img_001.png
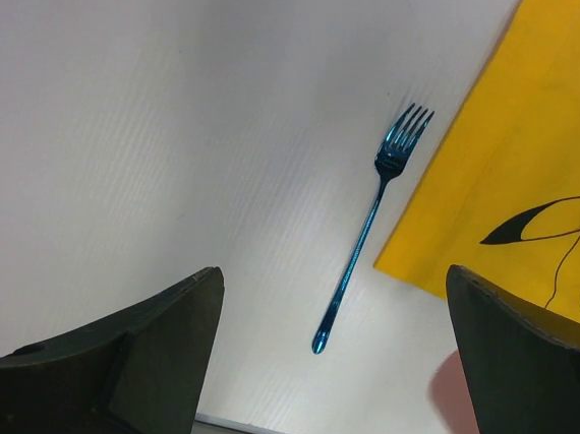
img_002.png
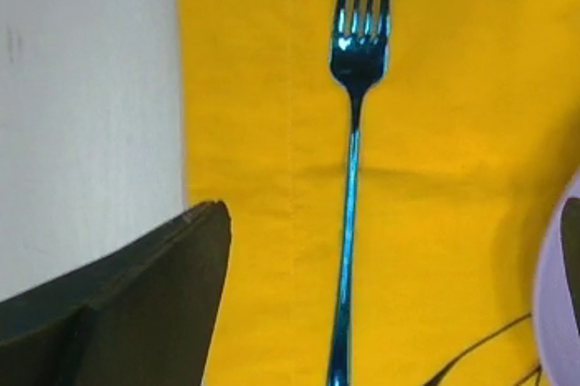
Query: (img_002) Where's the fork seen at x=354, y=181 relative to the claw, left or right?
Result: left
